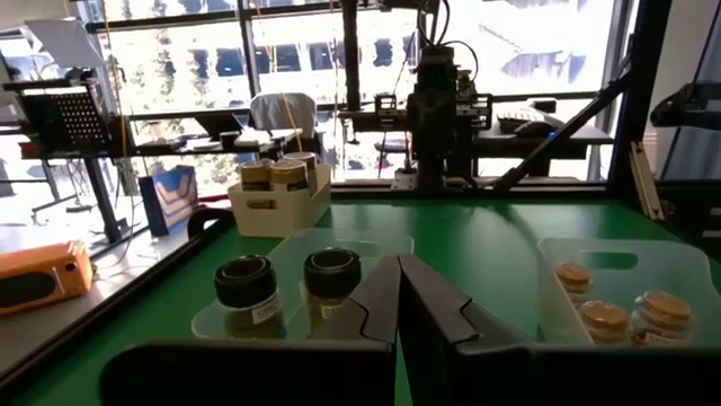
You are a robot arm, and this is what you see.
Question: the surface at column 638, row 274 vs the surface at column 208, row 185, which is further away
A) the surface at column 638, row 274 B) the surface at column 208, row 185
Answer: B

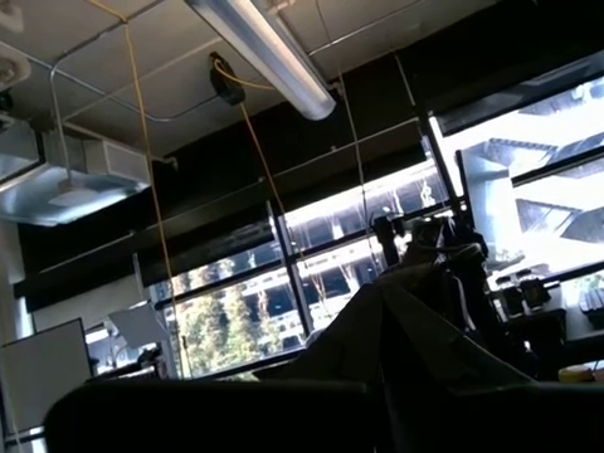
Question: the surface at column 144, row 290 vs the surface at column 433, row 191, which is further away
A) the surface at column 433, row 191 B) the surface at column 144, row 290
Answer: B

